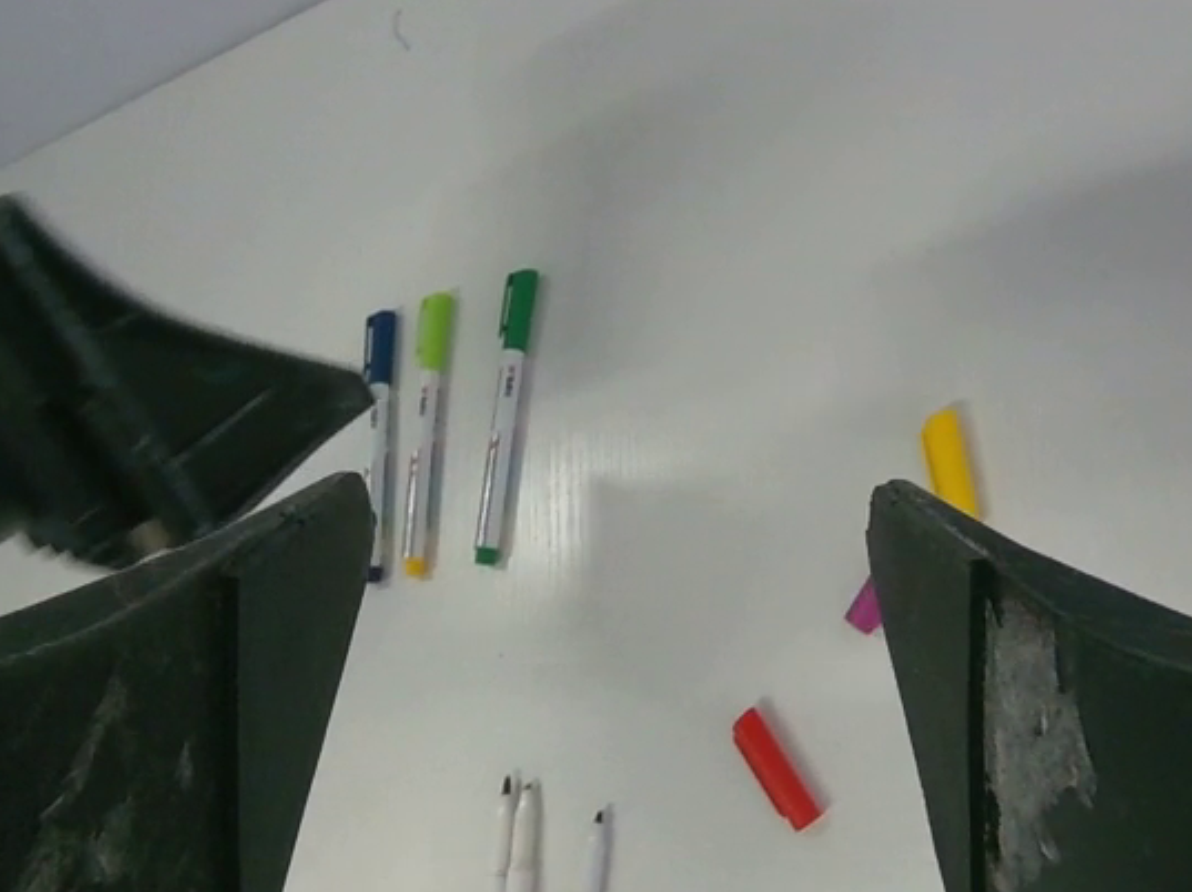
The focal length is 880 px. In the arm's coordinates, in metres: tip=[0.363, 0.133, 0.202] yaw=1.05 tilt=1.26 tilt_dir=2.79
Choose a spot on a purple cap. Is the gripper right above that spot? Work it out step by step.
Purple cap: at (855, 613)
Where the gripper would land: (897, 595)
Error right in the picture ≈ -0.014 m
Error up in the picture ≈ -0.006 m
Picture right, in the arm's axes = (cos(yaw), sin(yaw)) = (cos(1.05), sin(1.05)) = (0.498, 0.867)
Picture up, in the arm's axes = (-sin(yaw), cos(yaw)) = (-0.867, 0.498)
Move = error right × picture right + error up × picture up = -0.014 × (0.498, 0.867) + (-0.006) × (-0.867, 0.498) = (-0.002, -0.015) m
New position = tip + move = (0.363, 0.133) + (-0.002, -0.015) = (0.361, 0.118) m
Distance to move = √((-0.002)² + (-0.015)²) = 0.015 m
Lined up (within 0.02 m)? 0.015 < 0.02, so yes
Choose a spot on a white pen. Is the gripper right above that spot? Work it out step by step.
White pen: at (596, 875)
Where the gripper would land: (897, 595)
Error right in the picture ≈ -0.119 m
Error up in the picture ≈ -0.097 m
Picture right, in the arm's axes = (cos(yaw), sin(yaw)) = (cos(1.05), sin(1.05)) = (0.498, 0.867)
Picture up, in the arm's axes = (-sin(yaw), cos(yaw)) = (-0.867, 0.498)
Move = error right × picture right + error up × picture up = -0.119 × (0.498, 0.867) + (-0.097) × (-0.867, 0.498) = (0.025, -0.151) m
New position = tip + move = (0.363, 0.133) + (0.025, -0.151) = (0.388, -0.018) m
Distance to move = √(0.025² + (-0.151)²) = 0.153 m
Lined up (within 0.02 m)? 0.153 ≥ 0.02, so no
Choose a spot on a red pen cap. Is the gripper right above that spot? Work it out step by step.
Red pen cap: at (773, 768)
Where the gripper would land: (897, 595)
Error right in the picture ≈ -0.046 m
Error up in the picture ≈ -0.058 m
Picture right, in the arm's axes = (cos(yaw), sin(yaw)) = (cos(1.05), sin(1.05)) = (0.498, 0.867)
Picture up, in the arm's axes = (-sin(yaw), cos(yaw)) = (-0.867, 0.498)
Move = error right × picture right + error up × picture up = -0.046 × (0.498, 0.867) + (-0.058) × (-0.867, 0.498) = (0.027, -0.069) m
New position = tip + move = (0.363, 0.133) + (0.027, -0.069) = (0.390, 0.064) m
Distance to move = √(0.027² + (-0.069)²) = 0.074 m
Lined up (within 0.02 m)? 0.074 ≥ 0.02, so no
